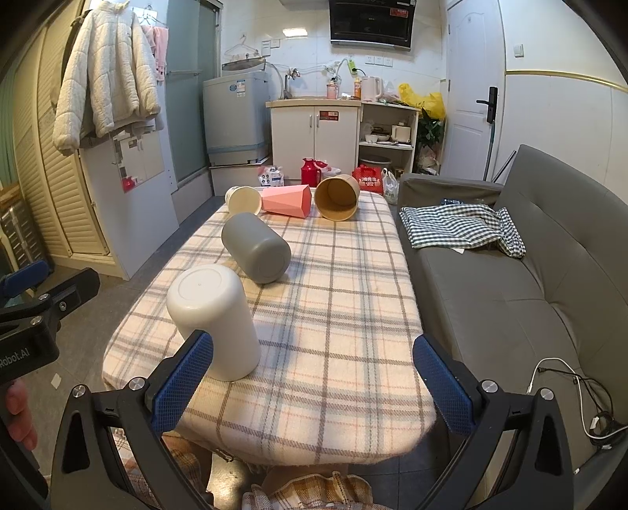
Give an estimate of the distance between pixel (466, 304) and pixel (318, 186). (in cm) around 49.1 cm
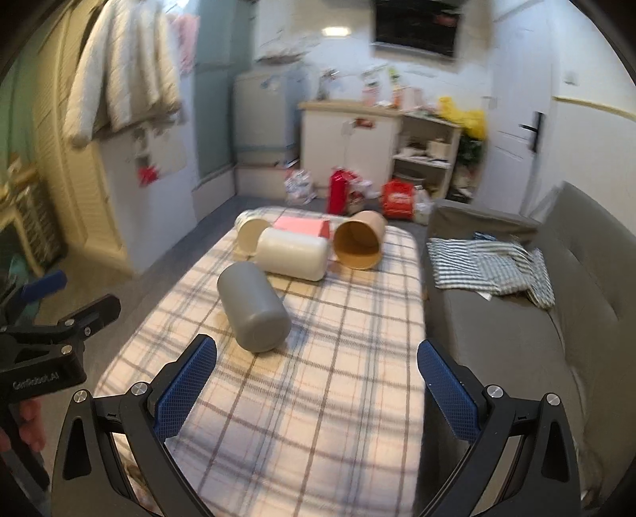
Give an estimate of the distance between pixel (364, 188) and pixel (375, 149). (in cm) around 34.0 cm
